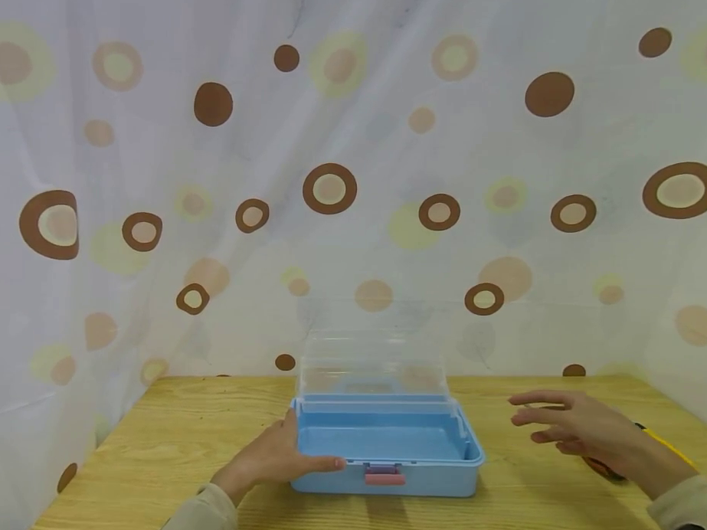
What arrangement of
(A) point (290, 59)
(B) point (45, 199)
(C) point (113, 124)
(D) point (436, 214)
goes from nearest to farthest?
(B) point (45, 199)
(C) point (113, 124)
(A) point (290, 59)
(D) point (436, 214)

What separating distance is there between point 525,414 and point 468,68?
1.930ft

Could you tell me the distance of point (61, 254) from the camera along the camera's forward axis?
46.6 centimetres

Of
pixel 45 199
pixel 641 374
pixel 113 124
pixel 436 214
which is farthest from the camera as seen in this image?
pixel 641 374

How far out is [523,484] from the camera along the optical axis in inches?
21.48

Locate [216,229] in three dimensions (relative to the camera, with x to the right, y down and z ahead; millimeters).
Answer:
(-260, -75, 693)

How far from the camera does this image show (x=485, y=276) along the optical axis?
0.762 meters

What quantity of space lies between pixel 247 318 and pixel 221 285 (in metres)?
0.094

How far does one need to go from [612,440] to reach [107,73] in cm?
82.3

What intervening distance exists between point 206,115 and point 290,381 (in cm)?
58.6

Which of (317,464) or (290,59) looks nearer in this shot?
(317,464)

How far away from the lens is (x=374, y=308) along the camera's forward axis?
770 mm

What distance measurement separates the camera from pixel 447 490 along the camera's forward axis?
1.700 feet

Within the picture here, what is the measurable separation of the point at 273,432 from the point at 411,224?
0.460m

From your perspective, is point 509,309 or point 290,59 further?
point 509,309

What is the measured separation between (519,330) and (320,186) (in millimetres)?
499

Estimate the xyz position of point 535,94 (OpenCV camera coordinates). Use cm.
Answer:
(29.7, -31.1, 67.1)

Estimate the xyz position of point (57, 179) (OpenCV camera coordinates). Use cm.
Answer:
(-40.4, -13.1, 47.5)

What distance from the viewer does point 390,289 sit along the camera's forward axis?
2.507 ft

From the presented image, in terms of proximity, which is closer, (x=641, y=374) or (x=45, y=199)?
(x=45, y=199)

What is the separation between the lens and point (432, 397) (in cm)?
62.6

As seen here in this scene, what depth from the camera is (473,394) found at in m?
0.748

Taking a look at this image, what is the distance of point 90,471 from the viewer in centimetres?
53.6
